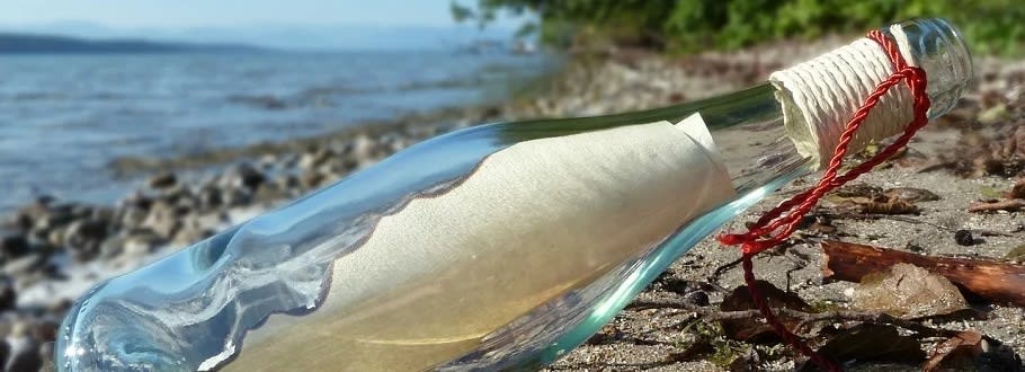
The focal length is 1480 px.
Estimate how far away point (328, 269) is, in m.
0.419
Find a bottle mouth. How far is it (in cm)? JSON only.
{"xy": [939, 60], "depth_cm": 44.6}
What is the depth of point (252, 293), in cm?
42.4
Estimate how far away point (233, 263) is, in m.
0.437
